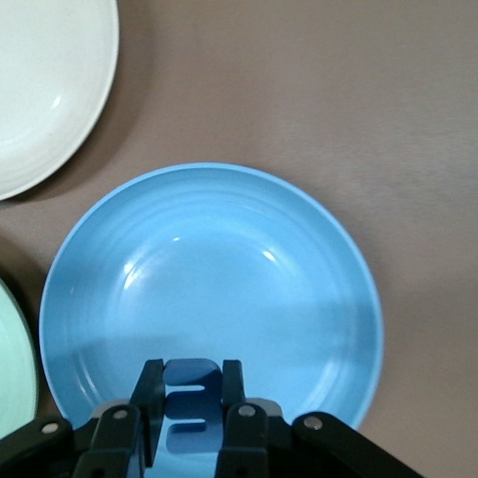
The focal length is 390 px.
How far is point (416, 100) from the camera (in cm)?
23.3
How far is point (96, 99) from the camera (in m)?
0.234
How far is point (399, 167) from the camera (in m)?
0.235
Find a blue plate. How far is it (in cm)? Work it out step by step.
Pixel: (212, 262)
Opposite edges: (44, 295), (377, 295)
Span in the image = 377 − 44 = 333 px
Real span ≈ 19.2 cm
Depth = focal length × real span ÷ span in the image = 390 × 19.2 ÷ 333 = 22.5 cm
